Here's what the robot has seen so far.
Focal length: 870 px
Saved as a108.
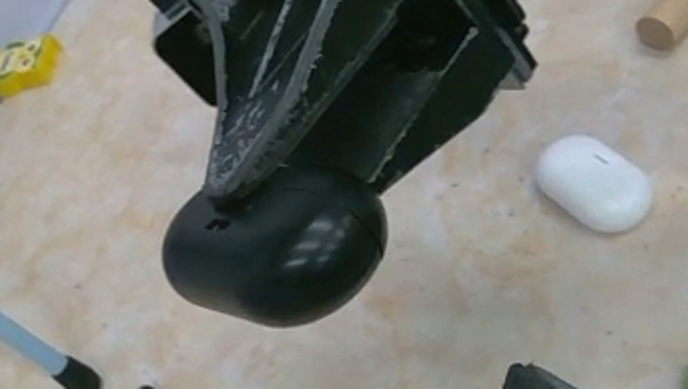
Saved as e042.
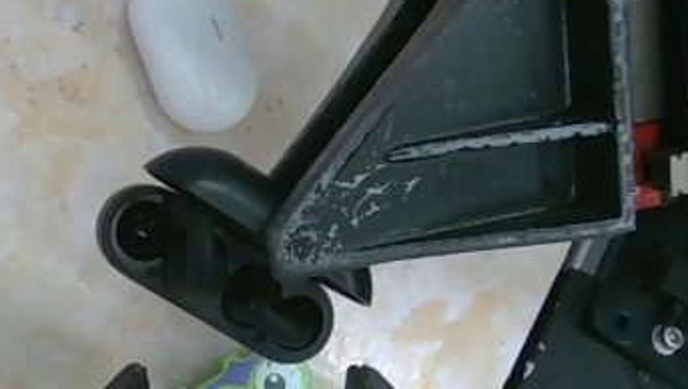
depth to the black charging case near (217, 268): 21.4 cm
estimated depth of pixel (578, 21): 19.7 cm
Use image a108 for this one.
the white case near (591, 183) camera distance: 46.3 cm
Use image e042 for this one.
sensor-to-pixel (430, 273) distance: 36.2 cm
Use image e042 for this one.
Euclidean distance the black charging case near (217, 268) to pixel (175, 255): 1.1 cm
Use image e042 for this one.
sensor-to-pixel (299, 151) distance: 22.1 cm
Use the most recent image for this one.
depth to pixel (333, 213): 19.7 cm
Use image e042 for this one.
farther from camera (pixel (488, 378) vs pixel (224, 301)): pixel (488, 378)
